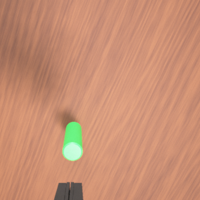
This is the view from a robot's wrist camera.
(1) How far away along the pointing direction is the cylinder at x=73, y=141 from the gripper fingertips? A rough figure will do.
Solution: 8 centimetres
